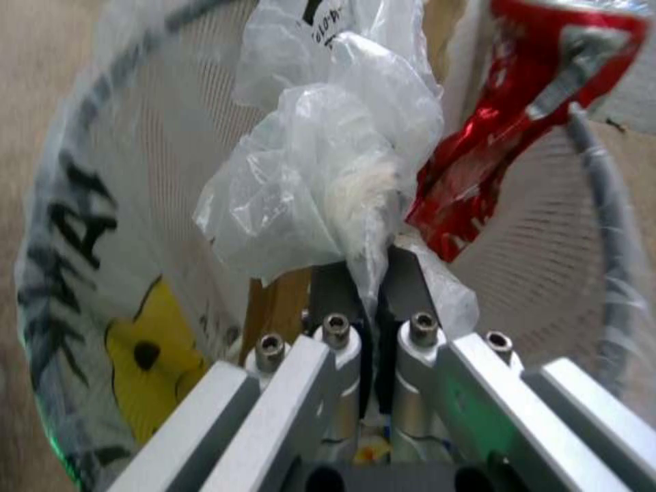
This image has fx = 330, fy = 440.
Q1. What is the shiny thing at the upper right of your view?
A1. A crumpled red and silver wrapper

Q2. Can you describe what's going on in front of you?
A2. My gripper is holding a crumpled piece of clear plastic over a round mesh bin with a clear liner. A shiny red wrapper sits near the rim on the right, and a yellow flower design shows on the left side of the bin.

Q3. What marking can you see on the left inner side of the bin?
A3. There is a yellow flower shape with a dark center, along with some dark lettering.

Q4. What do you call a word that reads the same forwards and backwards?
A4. A palindrome

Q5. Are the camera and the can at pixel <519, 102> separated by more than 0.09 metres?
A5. yes

